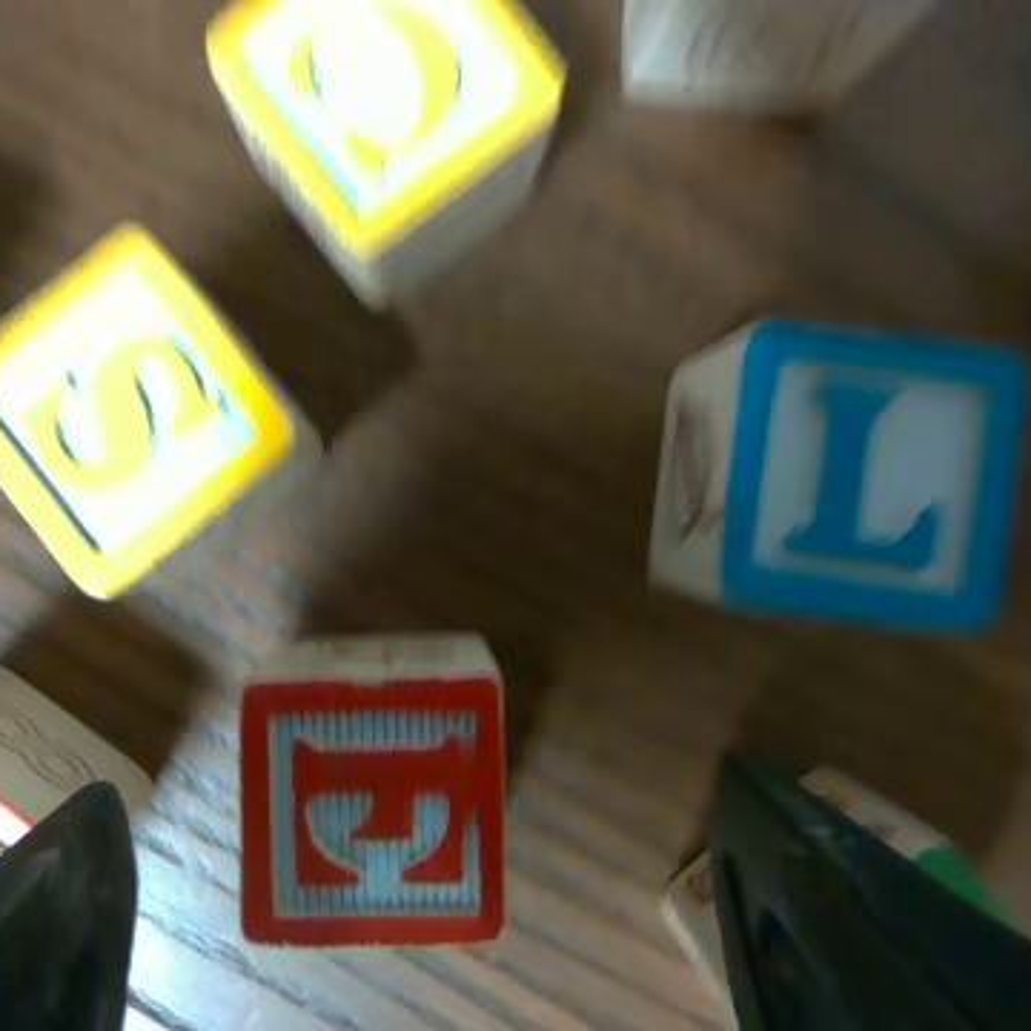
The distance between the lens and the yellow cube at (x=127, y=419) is 10.1 cm.
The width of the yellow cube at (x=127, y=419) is 3.0 cm.
